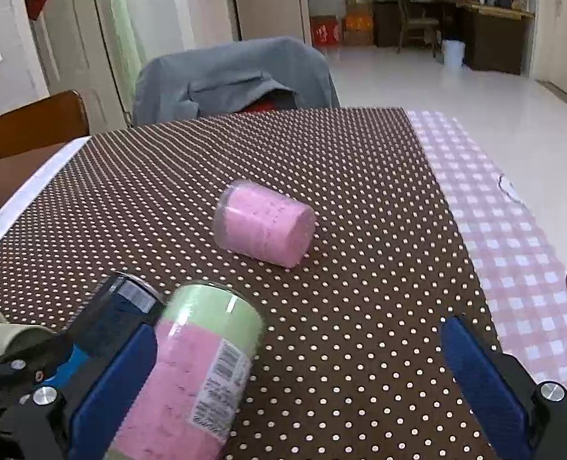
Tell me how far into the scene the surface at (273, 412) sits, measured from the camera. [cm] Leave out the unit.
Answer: 20.8
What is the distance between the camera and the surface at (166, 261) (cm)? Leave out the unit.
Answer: 33.0
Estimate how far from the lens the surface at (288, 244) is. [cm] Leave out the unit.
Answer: 27.7
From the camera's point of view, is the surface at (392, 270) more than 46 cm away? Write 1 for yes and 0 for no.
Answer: 0
